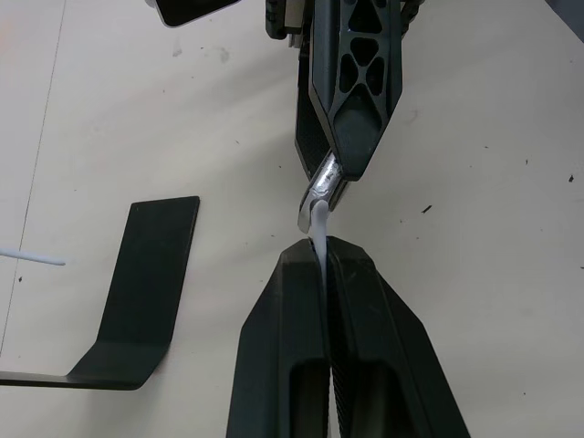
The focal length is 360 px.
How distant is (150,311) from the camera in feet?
0.743

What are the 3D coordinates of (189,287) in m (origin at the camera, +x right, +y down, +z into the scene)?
(-0.062, 0.044, 0.223)

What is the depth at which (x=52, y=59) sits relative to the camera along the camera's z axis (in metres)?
0.438

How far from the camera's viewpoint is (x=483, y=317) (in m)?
0.155

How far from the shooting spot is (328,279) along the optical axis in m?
0.077

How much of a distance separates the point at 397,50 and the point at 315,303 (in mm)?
80

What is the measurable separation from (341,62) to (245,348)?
7.8cm

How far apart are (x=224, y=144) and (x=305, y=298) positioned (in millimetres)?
216

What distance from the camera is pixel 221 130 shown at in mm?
273

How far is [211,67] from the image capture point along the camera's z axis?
31.1cm

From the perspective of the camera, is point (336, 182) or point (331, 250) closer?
point (331, 250)

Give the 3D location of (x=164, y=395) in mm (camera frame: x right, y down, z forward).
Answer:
(-69, 99, 197)

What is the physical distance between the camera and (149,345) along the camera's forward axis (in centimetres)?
21.5

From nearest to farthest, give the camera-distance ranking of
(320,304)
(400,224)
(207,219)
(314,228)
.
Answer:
(320,304) → (314,228) → (400,224) → (207,219)

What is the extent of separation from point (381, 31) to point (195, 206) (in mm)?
179

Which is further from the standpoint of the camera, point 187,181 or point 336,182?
point 187,181

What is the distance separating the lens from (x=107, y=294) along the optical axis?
0.810ft

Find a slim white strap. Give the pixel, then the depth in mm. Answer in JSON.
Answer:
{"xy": [318, 227], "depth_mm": 89}
